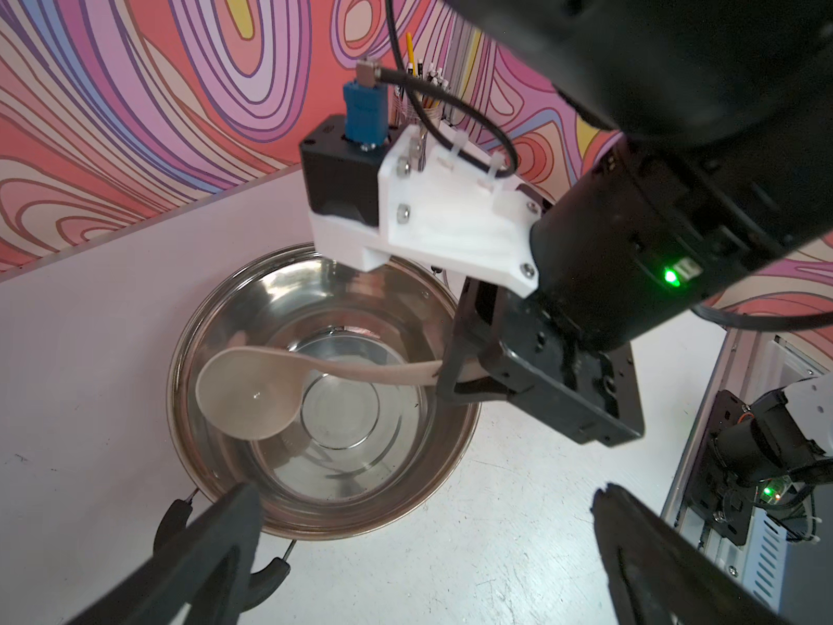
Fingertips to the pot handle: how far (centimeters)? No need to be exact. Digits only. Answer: 19
